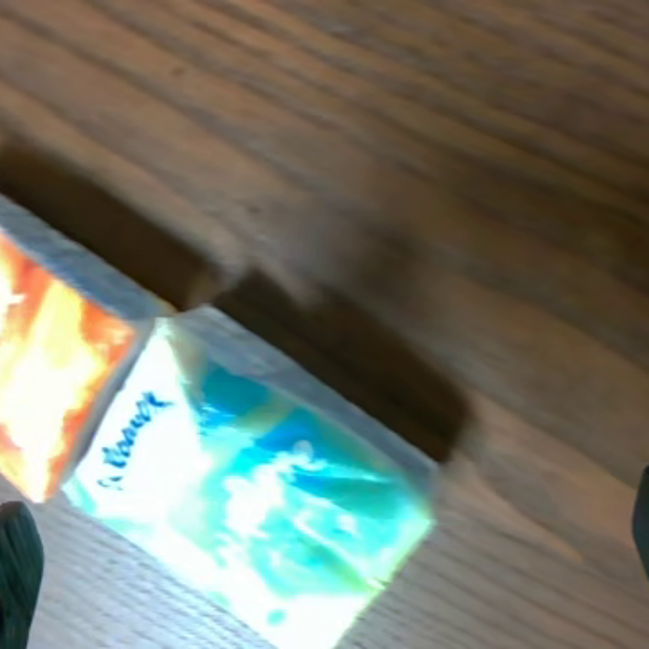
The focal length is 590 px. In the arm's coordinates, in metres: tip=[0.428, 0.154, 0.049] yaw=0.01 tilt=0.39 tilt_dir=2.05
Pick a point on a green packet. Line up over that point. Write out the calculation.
Green packet: at (240, 471)
Going straight down, the gripper lands at: (341, 477)
Gap right in the image ≈ -0.022 m
Gap up in the image ≈ 0.001 m
Image right, in the arm's axes = (cos(yaw), sin(yaw)) = (cos(0.01), sin(0.01)) = (1.000, 0.010)
Image up, in the arm's axes = (-sin(yaw), cos(yaw)) = (-0.010, 1.000)
Move = gap right × image right + gap up × image up = -0.022 × (1.000, 0.010) + 0.001 × (-0.010, 1.000) = (-0.022, 0.001) m
New position = tip + move = (0.428, 0.154) + (-0.022, 0.001) = (0.406, 0.155) m
Length of the move = √((-0.022)² + 0.001²) = 0.022 m
Lined up before the move (within 0.02 m)? 0.022 ≥ 0.02, so no
